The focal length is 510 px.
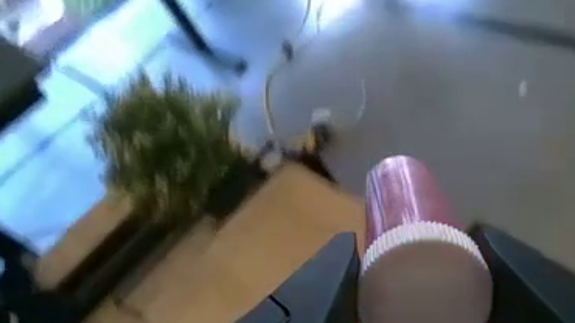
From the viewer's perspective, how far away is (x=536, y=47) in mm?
1797

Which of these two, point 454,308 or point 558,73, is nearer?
point 454,308

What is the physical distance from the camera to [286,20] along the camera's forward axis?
8.738ft

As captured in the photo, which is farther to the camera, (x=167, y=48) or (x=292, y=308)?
(x=167, y=48)

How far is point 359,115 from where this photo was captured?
198.1 cm

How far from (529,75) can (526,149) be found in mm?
356

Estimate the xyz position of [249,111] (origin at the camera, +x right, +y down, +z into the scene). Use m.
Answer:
(-0.157, -0.224, 2.301)

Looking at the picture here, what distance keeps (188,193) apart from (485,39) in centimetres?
170.7

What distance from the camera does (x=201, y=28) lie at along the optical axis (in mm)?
2981

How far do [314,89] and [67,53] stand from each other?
2029 mm

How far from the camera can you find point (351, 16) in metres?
2.44

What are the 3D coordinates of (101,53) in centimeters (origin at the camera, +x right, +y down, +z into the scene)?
(-110.9, -66.0, 331.0)

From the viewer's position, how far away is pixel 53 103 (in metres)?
3.14

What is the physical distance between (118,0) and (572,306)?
3744 mm

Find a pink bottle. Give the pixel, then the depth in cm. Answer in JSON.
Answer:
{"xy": [411, 250], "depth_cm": 8.7}

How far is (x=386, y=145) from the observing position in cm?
182.2

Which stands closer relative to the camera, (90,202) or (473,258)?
(473,258)

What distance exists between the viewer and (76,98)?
307.3cm
